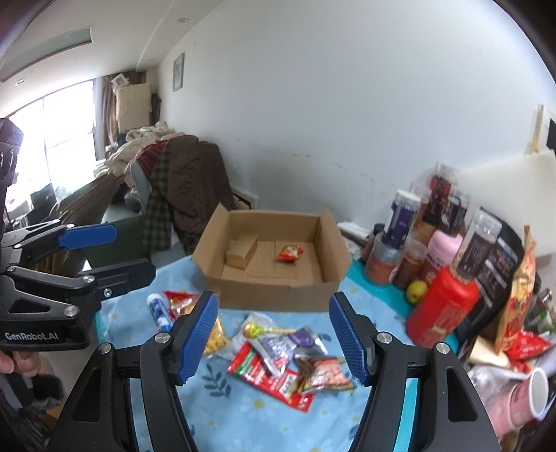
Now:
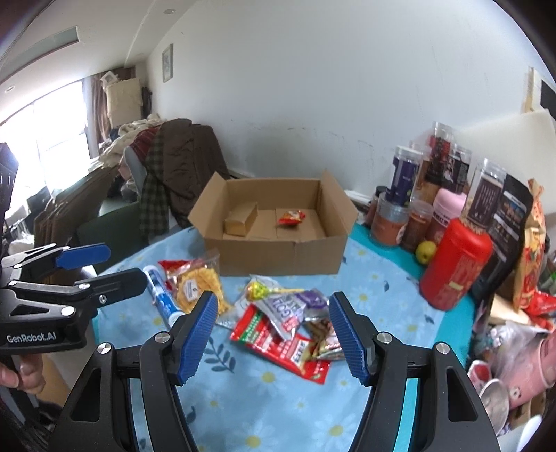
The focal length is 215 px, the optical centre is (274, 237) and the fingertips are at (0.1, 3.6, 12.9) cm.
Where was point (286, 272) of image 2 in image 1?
[281, 309]
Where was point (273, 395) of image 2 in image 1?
[263, 419]
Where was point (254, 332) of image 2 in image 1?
[249, 366]
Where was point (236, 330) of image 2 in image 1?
[233, 363]
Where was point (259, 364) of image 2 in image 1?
[252, 392]
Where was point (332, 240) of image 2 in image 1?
[325, 285]
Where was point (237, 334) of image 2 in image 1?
[234, 367]
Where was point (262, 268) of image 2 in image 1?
[259, 305]
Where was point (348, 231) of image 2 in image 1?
[341, 277]
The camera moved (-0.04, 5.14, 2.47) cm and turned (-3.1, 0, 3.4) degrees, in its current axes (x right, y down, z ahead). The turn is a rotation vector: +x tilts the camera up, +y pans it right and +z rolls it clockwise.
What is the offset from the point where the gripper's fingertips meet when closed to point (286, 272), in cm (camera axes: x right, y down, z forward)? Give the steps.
In image 1: (281, 309)
Lens distortion: too large to triangulate
Depth by eye: about 36.8 cm
Right of the camera: about 2.2 cm
Down from the camera: about 6.1 cm
From the fingertips = (right, down, depth) - fingertips = (2.2, 6.1, 36.8) - (0.1, 3.6, 12.9) = (2.1, 2.5, 23.9) cm
Would closing now pinch that exact spot? no
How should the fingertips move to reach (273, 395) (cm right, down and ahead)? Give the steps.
In image 1: (263, 419)
Lens distortion: too large to triangulate
Depth by eye: about 20.6 cm
Right of the camera: about -0.1 cm
Down from the camera: about 18.9 cm
From the fingertips = (right, down, depth) - fingertips = (-0.1, 18.9, 20.6) - (0.1, 3.6, 12.9) = (-0.2, 15.3, 7.7) cm
Would closing now pinch that exact spot? no
